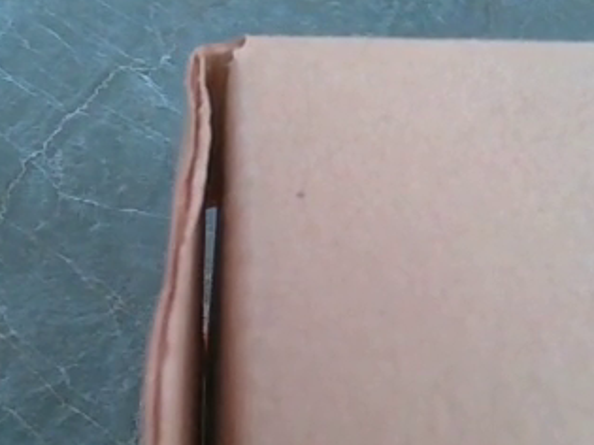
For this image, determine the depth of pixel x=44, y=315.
about 14.9 cm

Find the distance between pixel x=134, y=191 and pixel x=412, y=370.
about 14.8 cm

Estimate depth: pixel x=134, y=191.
about 18.3 cm

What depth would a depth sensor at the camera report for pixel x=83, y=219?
about 17.0 cm

